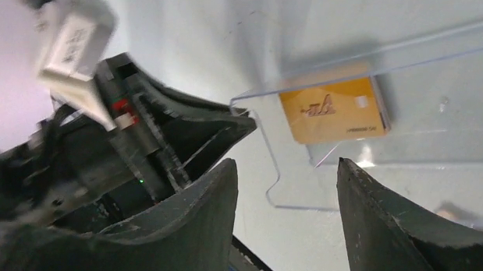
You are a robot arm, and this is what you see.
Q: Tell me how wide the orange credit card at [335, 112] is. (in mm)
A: about 46 mm
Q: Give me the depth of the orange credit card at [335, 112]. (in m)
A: about 0.259 m
